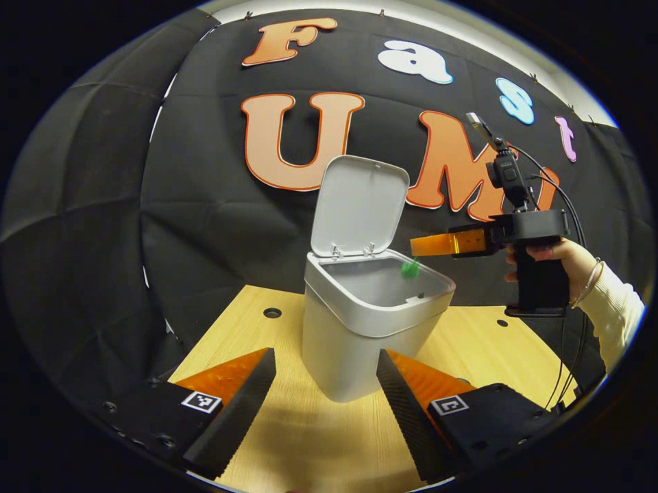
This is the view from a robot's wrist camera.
When the spot at pixel (x=327, y=184) and the spot at pixel (x=472, y=326) are compared by camera distance, the farther is the spot at pixel (x=472, y=326).
Of the spot at pixel (x=414, y=407) and the spot at pixel (x=433, y=124), the one with the larger depth is the spot at pixel (x=433, y=124).
In this image, the depth of the spot at pixel (x=319, y=221) is roughly 0.38 metres.
